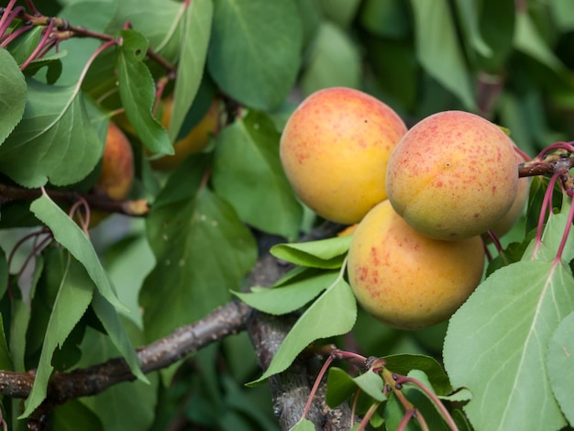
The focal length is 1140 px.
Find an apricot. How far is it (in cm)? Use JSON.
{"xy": [410, 270], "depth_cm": 39.1}
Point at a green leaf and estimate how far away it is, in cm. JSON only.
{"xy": [60, 324], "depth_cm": 39.3}
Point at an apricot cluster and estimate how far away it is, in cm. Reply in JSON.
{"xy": [403, 198], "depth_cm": 37.7}
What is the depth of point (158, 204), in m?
0.503
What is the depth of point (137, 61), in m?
0.433
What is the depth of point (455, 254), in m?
0.395
